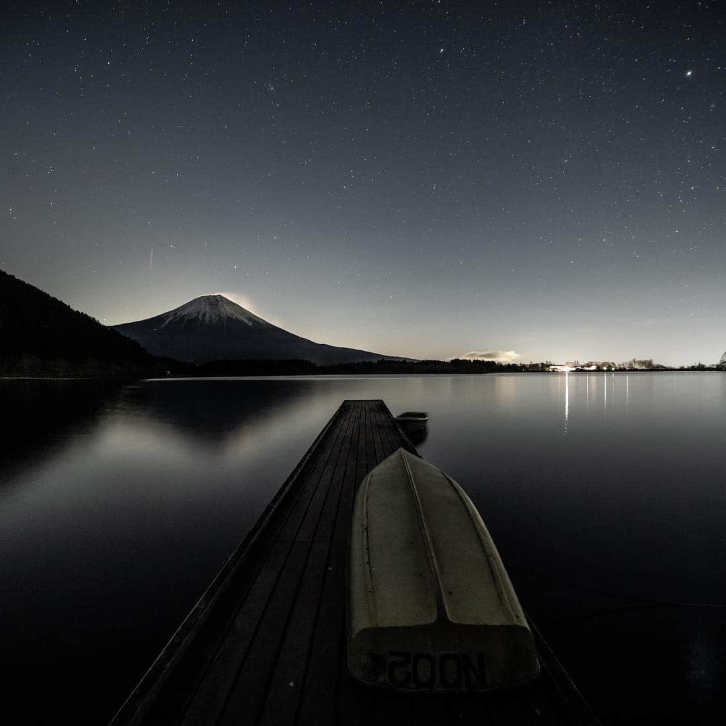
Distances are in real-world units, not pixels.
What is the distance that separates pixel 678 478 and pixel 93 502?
19518 millimetres

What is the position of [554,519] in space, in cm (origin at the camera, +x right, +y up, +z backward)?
(487, -398, -901)

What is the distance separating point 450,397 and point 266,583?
141 feet

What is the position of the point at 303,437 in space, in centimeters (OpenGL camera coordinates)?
(-353, -440, -2098)

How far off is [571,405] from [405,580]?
129 ft

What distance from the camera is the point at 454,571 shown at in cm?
314

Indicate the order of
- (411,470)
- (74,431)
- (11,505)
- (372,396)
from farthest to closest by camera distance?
(372,396), (74,431), (11,505), (411,470)

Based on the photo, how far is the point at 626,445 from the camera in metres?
18.0

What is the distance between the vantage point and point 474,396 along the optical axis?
4625 centimetres

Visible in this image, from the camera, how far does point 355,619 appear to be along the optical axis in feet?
9.43

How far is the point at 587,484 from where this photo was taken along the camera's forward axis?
1191cm

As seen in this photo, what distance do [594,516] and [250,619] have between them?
9.21m

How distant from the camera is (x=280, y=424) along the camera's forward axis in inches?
1009

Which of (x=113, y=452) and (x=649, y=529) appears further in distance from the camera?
(x=113, y=452)

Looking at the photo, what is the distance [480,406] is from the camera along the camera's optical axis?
1396 inches

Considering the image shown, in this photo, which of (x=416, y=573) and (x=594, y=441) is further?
(x=594, y=441)

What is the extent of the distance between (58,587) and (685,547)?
12.3 m

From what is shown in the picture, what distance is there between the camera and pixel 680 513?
9547mm

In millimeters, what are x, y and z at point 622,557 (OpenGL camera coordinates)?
(5221, -3921, -7133)

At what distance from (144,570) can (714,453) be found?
74.2 feet

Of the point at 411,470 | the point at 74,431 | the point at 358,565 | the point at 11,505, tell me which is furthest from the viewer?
the point at 74,431

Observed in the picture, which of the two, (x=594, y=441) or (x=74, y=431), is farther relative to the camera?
(x=74, y=431)

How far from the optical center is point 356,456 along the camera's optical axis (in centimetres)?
1044
